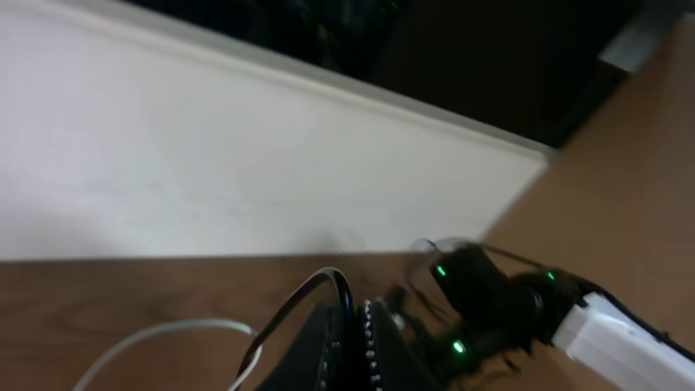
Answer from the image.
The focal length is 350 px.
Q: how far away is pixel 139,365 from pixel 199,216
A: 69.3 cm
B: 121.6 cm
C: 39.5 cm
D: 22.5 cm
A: D: 22.5 cm
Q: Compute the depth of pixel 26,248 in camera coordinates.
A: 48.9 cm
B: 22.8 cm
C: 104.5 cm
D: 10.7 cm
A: A: 48.9 cm
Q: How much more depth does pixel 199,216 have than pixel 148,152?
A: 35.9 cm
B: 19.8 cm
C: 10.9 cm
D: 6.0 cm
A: C: 10.9 cm
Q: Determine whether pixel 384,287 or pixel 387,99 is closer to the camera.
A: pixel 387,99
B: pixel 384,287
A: A: pixel 387,99
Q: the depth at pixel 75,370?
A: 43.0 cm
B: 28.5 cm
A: A: 43.0 cm
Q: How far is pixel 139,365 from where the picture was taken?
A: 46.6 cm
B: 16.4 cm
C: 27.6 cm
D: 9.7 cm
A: A: 46.6 cm
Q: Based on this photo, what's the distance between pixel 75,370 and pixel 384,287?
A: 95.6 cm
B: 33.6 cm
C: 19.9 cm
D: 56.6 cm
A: D: 56.6 cm
